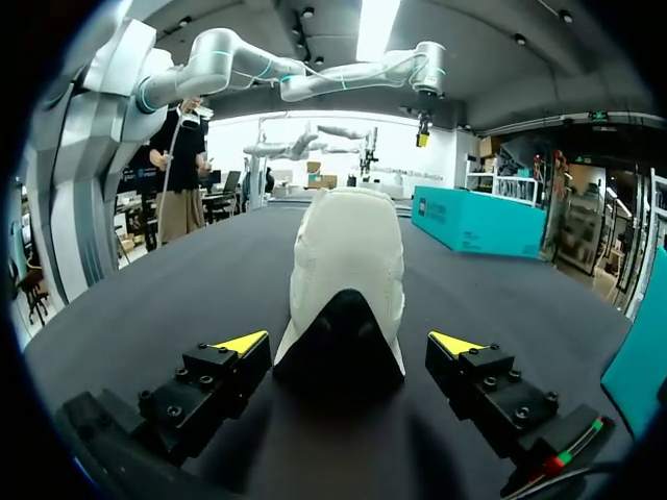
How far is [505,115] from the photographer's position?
2.735 m

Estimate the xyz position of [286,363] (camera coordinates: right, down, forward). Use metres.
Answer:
(-0.039, 0.065, 0.119)

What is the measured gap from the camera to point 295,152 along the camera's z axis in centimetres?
166.3

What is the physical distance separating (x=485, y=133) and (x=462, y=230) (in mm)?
5488

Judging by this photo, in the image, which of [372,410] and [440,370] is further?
[372,410]

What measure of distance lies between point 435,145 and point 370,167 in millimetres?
3772

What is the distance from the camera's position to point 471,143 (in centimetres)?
428.1

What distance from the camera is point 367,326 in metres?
0.095

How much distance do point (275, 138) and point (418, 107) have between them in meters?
1.821

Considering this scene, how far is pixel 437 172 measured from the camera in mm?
4642

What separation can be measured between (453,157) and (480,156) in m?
0.685

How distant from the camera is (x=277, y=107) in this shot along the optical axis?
13.426 ft

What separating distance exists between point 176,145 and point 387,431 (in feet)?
5.563

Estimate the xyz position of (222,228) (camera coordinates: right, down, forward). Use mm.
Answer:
(-353, -77, 531)

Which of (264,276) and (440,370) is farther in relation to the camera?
(264,276)

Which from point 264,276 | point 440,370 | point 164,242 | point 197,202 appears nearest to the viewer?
point 440,370

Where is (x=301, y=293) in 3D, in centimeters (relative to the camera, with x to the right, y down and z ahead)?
(-2.4, 1.9, 10.8)

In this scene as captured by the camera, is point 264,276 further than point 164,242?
No

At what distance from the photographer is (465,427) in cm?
8.9

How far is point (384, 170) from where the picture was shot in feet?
12.898

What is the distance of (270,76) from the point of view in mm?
529

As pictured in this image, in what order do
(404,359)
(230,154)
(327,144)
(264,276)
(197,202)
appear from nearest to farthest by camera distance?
(404,359)
(264,276)
(197,202)
(327,144)
(230,154)

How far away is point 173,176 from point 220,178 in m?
4.342
